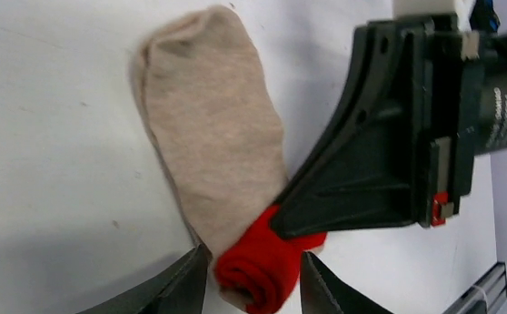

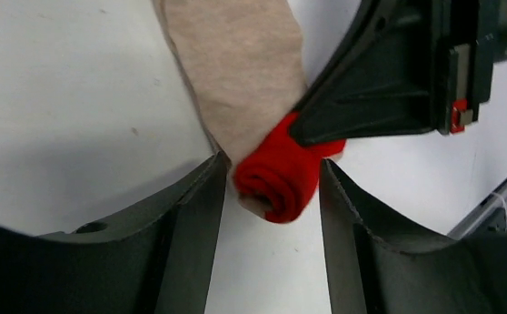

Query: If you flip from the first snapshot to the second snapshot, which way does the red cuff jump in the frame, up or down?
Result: up
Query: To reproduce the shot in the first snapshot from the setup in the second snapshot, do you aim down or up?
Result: up
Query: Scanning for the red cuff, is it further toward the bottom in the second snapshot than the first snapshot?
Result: no
